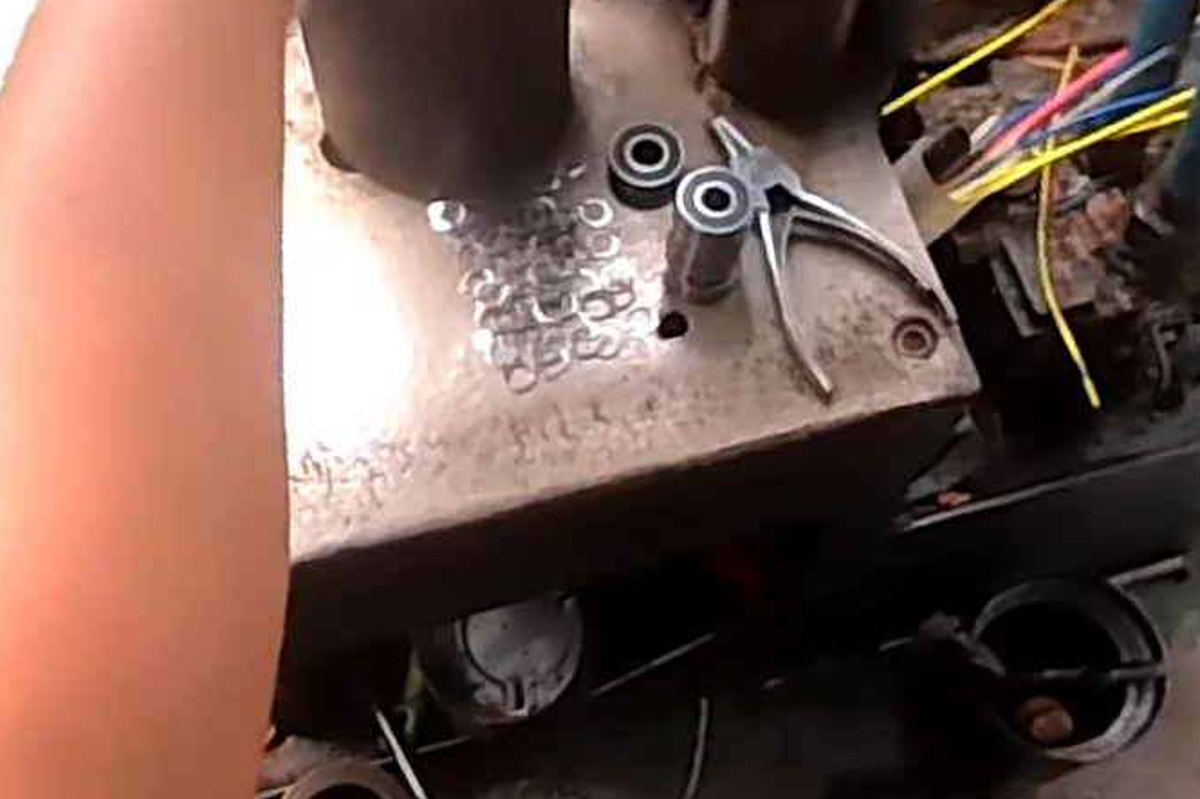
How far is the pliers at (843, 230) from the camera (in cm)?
56.4
